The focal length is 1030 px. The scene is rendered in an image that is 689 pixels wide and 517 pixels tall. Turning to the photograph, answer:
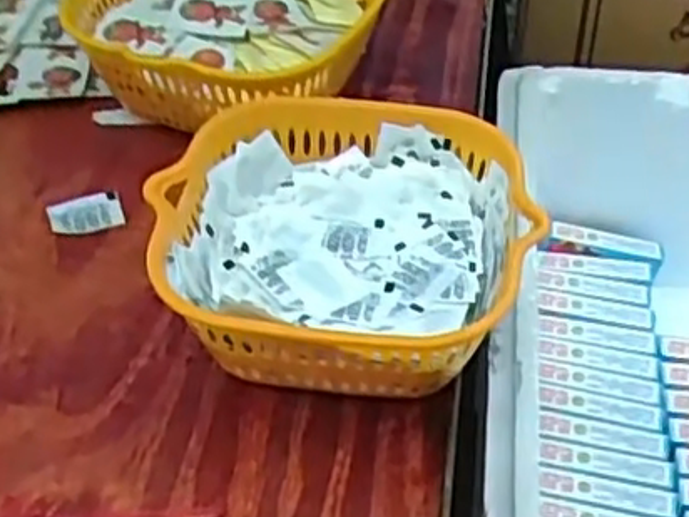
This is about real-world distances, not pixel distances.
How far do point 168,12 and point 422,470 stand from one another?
0.897 ft

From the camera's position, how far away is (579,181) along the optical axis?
75.4 centimetres

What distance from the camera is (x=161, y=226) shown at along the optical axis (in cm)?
38.9

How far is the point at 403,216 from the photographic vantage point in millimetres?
429

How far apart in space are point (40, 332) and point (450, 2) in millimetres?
325

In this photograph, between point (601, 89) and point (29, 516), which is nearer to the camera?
point (29, 516)

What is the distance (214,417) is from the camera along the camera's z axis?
1.313 ft

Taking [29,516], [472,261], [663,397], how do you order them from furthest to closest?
[663,397], [472,261], [29,516]

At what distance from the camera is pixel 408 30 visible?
59.4cm

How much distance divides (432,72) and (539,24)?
0.498 metres

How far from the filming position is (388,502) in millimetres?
371

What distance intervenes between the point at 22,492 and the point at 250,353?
95 millimetres

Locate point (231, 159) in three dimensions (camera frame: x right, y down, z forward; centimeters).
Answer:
(-4.7, -4.2, 43.6)

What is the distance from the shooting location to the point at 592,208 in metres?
0.772

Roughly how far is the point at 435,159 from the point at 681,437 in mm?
320

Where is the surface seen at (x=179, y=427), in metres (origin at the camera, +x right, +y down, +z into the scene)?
(-0.063, 0.064, 0.399)

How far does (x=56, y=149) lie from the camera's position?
20.78 inches

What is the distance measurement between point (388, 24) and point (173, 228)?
0.833ft

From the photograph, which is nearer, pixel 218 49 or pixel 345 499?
pixel 345 499

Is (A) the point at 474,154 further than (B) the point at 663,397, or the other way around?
(B) the point at 663,397

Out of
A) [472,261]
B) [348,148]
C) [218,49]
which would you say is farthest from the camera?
[218,49]

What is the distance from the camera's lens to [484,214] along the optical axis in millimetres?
431

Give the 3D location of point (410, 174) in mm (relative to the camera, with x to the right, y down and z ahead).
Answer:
(29, -36, 443)
